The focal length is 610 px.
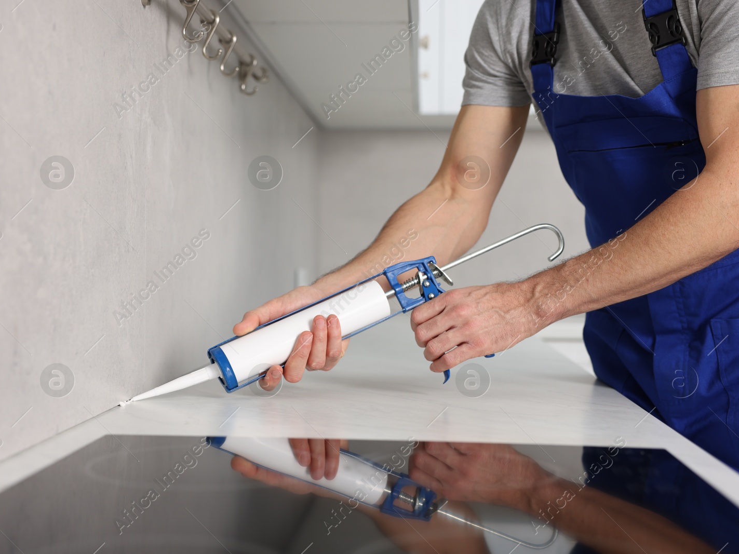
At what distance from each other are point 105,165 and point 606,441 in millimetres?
639

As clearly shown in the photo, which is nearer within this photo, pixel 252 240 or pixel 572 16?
pixel 572 16

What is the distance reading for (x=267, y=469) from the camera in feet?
1.80

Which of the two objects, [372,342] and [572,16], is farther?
[372,342]

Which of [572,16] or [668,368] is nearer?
[668,368]

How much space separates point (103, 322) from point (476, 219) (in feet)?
2.32

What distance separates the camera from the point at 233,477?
528mm

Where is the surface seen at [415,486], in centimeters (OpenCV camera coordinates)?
(4, 17, 51)

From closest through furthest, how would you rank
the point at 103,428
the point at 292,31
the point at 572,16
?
the point at 103,428, the point at 572,16, the point at 292,31

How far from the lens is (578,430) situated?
69 centimetres

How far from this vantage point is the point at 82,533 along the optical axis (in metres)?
0.41

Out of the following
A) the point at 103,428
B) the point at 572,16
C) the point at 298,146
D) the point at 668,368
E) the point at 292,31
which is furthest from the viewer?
the point at 298,146

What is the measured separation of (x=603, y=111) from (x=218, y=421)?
2.24 ft

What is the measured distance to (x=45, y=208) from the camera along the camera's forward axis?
0.58 m

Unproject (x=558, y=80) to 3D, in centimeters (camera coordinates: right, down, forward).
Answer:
(30, -32, 98)

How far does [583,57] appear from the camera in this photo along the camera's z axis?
0.95m

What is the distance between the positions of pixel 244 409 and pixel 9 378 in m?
0.29

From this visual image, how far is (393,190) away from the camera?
254 cm

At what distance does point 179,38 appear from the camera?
0.97 meters

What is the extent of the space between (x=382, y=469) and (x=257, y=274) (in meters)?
1.11

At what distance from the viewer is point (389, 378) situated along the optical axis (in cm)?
102

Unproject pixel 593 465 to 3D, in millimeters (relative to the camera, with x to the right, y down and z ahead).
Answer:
(211, 177, 572)

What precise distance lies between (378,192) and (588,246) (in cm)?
92
